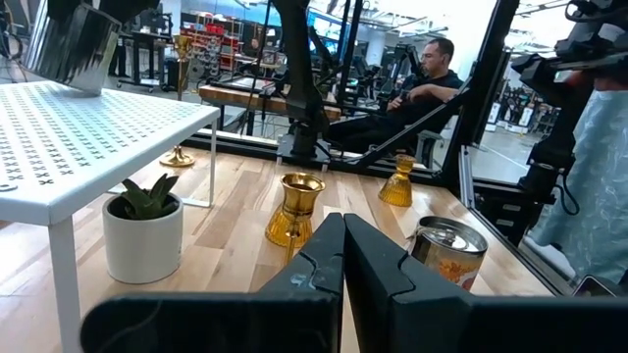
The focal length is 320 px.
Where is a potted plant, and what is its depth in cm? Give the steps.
Location: (142, 214)
Endpoints: (140, 188), (149, 281)
Size in the image = sqrt((149 - 140)^2 + (281 - 188)^2) = 93 px
Actual size: about 9.8 cm
Distance = focal length * actual size / size in the image = 320 * 9.8 / 93 = 33.7 cm
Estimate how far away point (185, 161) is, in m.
0.652
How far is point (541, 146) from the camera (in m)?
0.762
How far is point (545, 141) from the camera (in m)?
0.751
